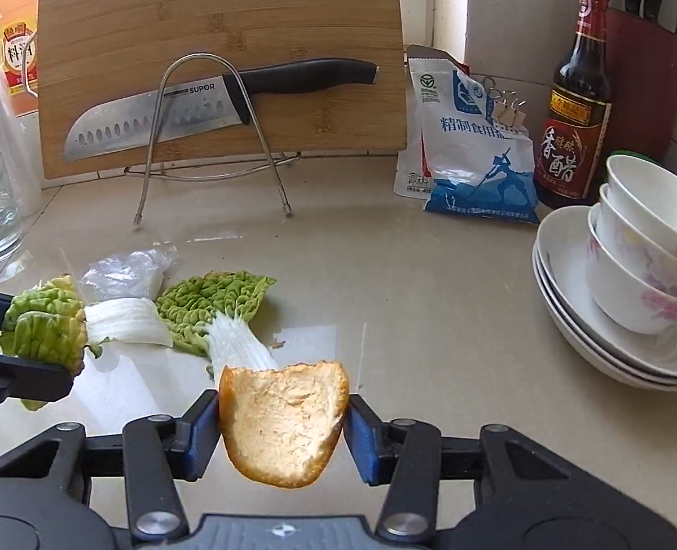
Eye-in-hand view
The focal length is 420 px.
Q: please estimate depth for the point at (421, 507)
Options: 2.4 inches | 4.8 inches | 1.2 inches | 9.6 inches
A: 2.4 inches
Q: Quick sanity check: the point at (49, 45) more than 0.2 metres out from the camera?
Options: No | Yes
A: Yes
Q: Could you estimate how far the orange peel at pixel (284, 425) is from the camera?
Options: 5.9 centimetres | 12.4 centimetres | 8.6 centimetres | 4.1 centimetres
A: 12.4 centimetres
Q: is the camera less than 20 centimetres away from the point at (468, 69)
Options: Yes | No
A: No
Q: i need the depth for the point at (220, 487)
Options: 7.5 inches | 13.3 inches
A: 7.5 inches
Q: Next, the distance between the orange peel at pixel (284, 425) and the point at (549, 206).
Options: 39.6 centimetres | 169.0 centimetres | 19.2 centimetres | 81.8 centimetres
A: 39.6 centimetres
